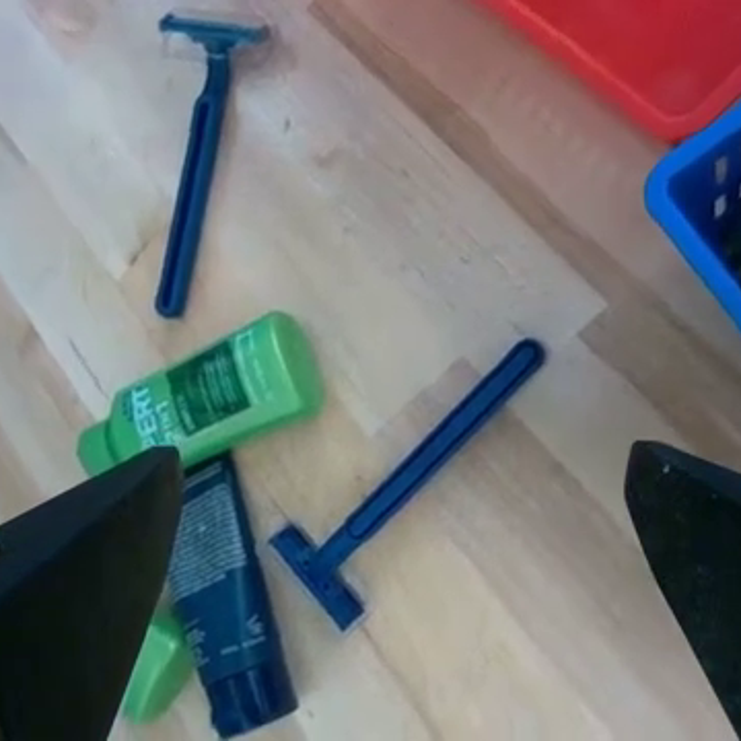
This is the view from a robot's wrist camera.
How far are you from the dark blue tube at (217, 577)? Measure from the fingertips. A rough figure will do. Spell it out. fifteen centimetres
